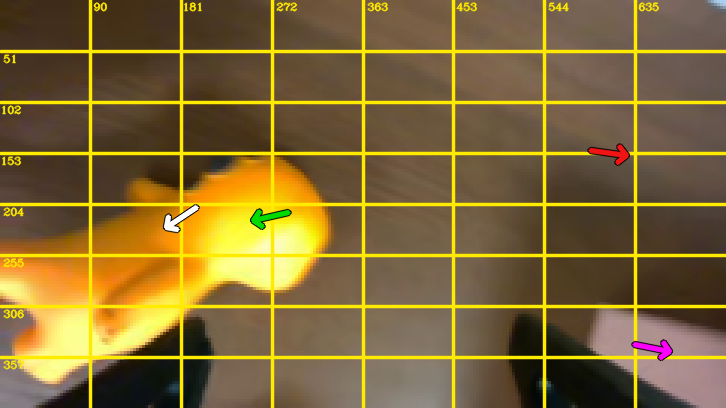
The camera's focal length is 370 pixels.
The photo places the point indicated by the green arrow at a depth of 16 centimetres.
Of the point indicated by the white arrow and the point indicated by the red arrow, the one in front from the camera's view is the point indicated by the white arrow.
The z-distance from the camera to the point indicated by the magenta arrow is 20 centimetres.
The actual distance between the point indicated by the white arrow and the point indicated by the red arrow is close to 30 centimetres.
